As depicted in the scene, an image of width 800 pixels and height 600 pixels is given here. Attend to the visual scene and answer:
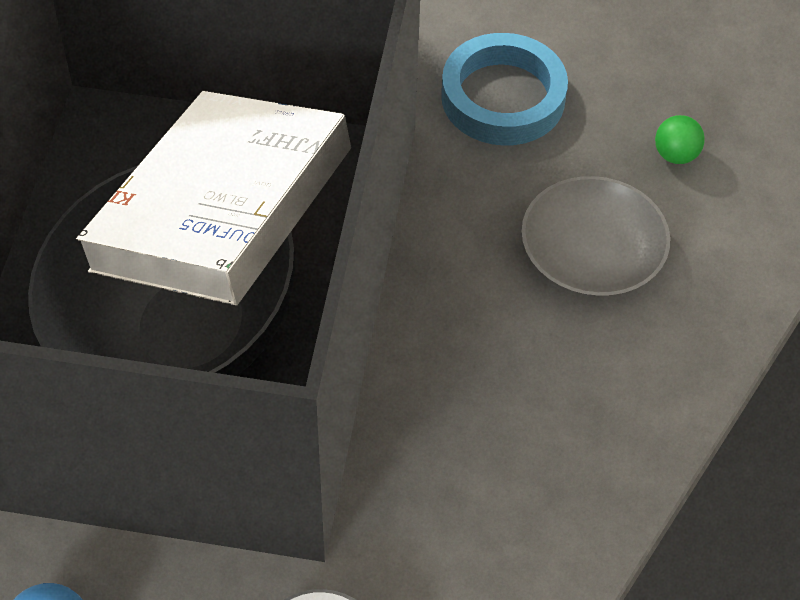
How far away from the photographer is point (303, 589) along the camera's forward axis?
1.083 m

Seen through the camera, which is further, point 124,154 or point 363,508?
point 124,154

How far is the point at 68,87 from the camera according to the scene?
52.11 inches

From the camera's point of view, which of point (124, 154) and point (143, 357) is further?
point (124, 154)

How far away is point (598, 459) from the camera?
45.02 inches

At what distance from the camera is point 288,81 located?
50.56 inches

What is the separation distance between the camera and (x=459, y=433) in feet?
3.785

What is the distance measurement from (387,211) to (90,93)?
1.021ft

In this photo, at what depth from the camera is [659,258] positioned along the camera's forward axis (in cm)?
122.4

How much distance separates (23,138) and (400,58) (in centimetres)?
31.9

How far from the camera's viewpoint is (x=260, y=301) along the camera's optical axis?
1.176 m

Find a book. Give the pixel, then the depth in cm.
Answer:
[216, 196], 108.2 cm

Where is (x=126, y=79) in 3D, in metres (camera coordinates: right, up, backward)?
(-0.228, 0.184, -1.315)

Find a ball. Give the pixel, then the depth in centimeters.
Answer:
(679, 139), 127.0 centimeters

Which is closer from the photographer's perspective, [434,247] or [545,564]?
[545,564]

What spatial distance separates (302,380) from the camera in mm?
1173

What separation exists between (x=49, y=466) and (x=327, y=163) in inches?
11.25

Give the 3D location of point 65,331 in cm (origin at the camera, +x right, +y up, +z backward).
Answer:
(-24.5, -2.3, -115.6)

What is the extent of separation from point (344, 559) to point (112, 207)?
0.292 m
